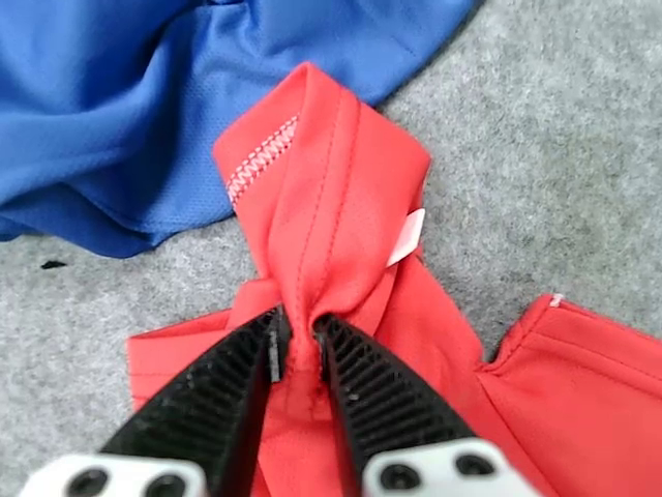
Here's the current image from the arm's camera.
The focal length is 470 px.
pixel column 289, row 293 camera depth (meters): 0.130
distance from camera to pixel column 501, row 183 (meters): 0.159
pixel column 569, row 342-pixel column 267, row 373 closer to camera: pixel column 267, row 373
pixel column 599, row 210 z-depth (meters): 0.161
